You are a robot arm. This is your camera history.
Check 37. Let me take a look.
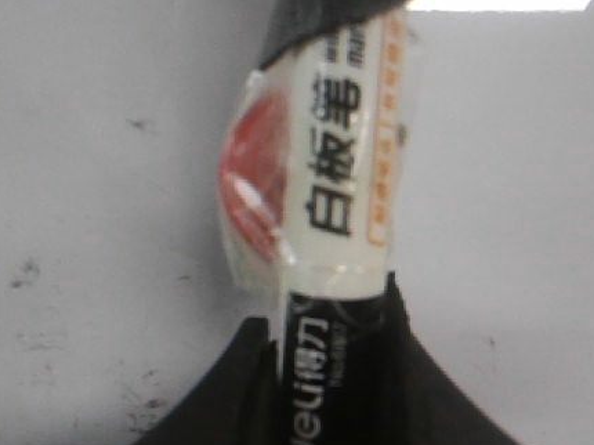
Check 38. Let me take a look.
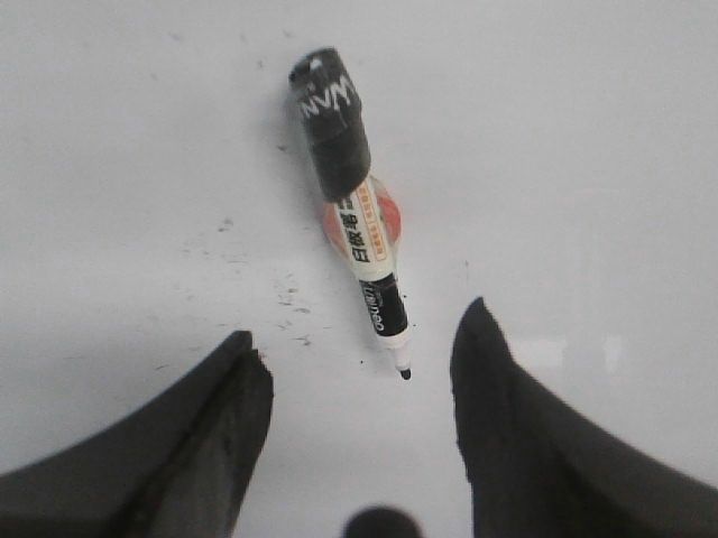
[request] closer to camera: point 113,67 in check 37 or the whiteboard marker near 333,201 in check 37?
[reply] The whiteboard marker near 333,201 in check 37 is closer to the camera.
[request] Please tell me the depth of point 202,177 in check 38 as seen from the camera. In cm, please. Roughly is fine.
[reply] The depth is 21 cm.
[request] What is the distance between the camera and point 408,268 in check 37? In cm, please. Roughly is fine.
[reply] Estimated at 15 cm.
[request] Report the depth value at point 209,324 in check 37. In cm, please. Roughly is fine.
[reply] I'd estimate 15 cm.
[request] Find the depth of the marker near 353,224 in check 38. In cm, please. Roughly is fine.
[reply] Looks like 19 cm.
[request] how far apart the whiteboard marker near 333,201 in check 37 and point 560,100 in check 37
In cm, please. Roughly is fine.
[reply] roughly 6 cm
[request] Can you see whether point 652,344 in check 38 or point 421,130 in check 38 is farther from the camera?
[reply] Point 652,344 in check 38 lies farther out.
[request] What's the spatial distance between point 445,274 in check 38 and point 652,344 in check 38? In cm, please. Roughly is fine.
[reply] My estimate is 10 cm.
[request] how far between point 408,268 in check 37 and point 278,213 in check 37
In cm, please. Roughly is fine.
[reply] About 5 cm apart.
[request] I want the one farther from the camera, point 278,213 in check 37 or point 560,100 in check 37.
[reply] Point 560,100 in check 37 is the more distant one.
